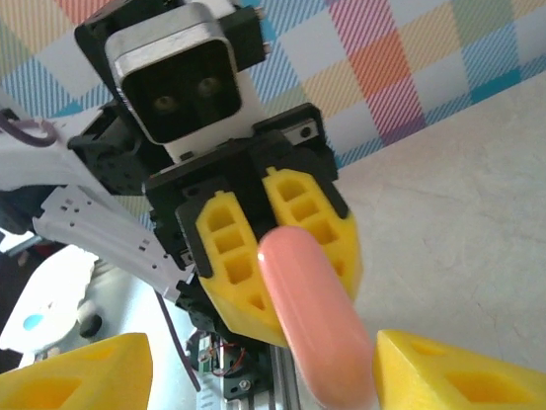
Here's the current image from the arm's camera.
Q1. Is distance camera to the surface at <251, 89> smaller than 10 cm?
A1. no

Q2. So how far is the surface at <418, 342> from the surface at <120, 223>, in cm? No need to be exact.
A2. Just about 43 cm.

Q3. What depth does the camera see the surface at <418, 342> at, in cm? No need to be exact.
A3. Maybe 8 cm.

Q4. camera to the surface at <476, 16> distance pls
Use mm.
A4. 639 mm from the camera.

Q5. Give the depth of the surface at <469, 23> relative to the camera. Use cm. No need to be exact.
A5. About 64 cm from the camera.

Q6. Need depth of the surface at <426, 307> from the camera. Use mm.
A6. 465 mm from the camera.

